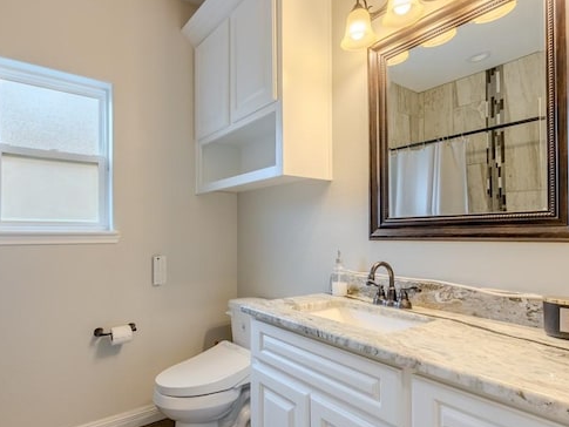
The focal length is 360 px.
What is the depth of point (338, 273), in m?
1.688
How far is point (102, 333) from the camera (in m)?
1.972
